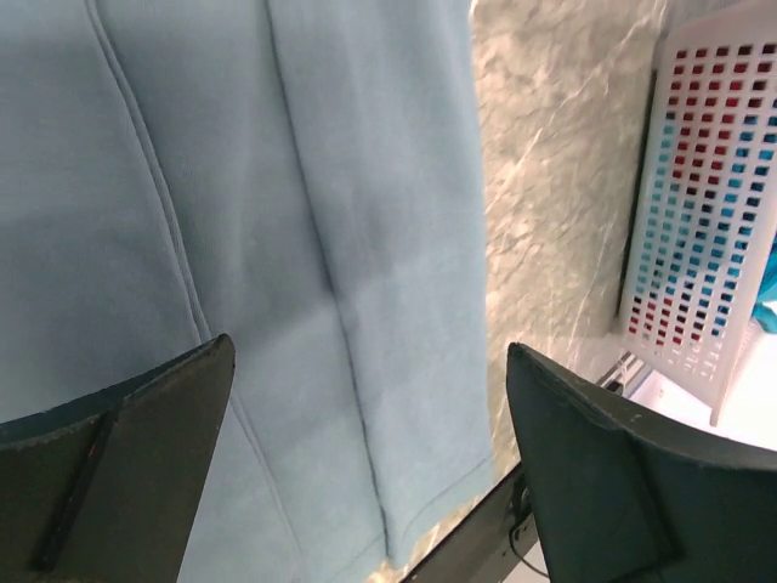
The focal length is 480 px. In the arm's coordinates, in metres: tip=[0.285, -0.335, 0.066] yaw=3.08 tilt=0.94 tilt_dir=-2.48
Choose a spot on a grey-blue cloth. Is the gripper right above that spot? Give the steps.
Grey-blue cloth: pixel (247, 169)
Going straight down, the gripper lands at: (278, 310)
Offset right in the image ~ -0.009 m
Offset up in the image ~ 0.054 m
Image right, in the arm's axes = (cos(yaw), sin(yaw)) = (cos(3.08), sin(3.08)) = (-0.998, 0.062)
Image up, in the arm's axes = (-sin(yaw), cos(yaw)) = (-0.062, -0.998)
Move = offset right * image right + offset up * image up = -0.009 * (-0.998, 0.062) + 0.054 * (-0.062, -0.998) = (0.006, -0.054) m
Goal = tip + move = (0.285, -0.335) + (0.006, -0.054) = (0.291, -0.389) m
Length of the move = sqrt(0.006**2 + (-0.054)**2) = 0.054 m
Lined up (within 0.02 m)? 0.054 >= 0.02, so no
